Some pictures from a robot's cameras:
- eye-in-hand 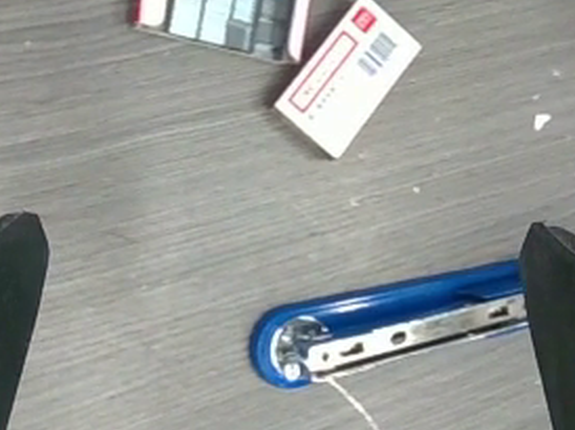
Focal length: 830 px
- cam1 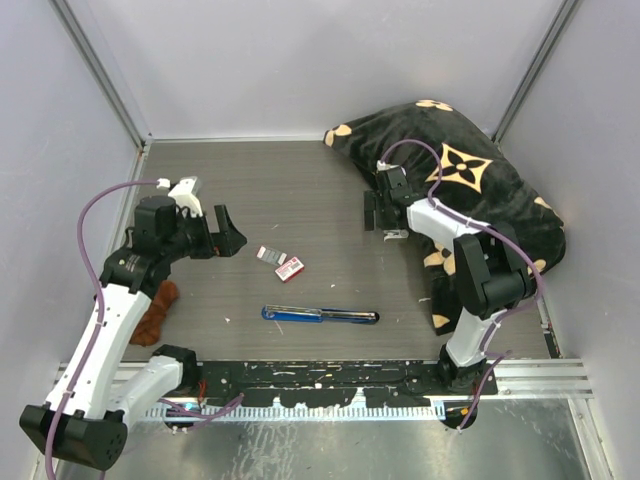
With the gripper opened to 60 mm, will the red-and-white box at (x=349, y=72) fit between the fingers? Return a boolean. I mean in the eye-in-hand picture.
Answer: true
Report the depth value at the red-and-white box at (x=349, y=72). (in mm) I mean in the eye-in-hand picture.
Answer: 372
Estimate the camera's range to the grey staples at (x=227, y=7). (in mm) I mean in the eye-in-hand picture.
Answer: 361
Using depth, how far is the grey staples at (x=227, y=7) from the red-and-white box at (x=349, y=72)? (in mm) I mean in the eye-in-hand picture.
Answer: 62
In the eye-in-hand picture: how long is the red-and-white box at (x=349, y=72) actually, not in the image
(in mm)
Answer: 69
